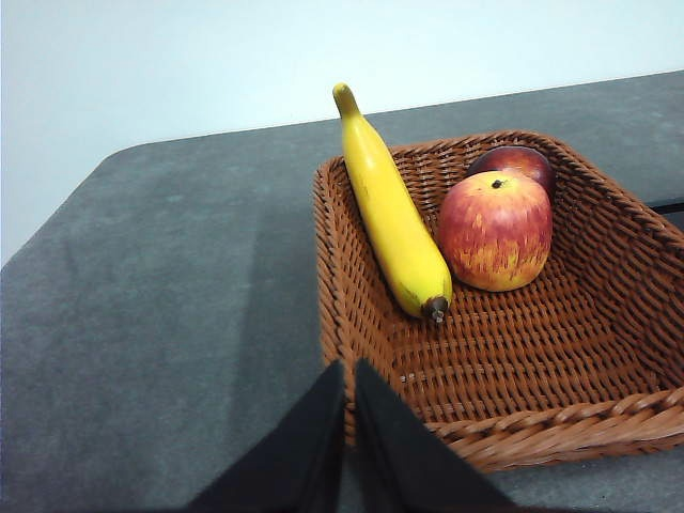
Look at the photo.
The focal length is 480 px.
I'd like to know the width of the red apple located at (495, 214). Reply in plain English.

roughly 6.7 cm

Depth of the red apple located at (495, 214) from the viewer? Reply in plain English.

Maybe 28.2 cm.

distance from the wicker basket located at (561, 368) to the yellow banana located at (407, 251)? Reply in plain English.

I get 10.5 cm.

